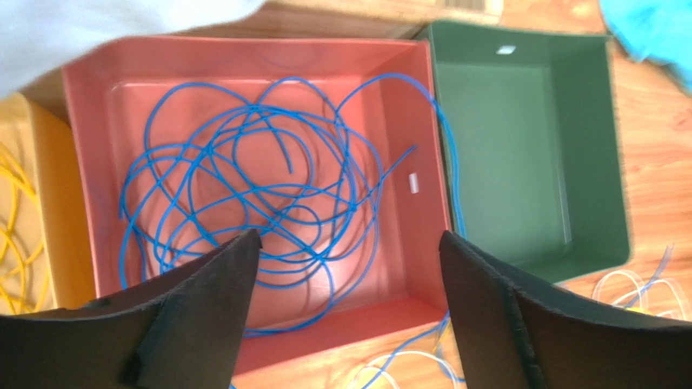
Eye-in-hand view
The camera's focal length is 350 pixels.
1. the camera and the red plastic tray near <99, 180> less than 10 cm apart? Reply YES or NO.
NO
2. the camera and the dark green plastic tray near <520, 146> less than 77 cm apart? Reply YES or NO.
YES
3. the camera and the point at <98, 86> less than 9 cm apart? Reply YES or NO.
NO
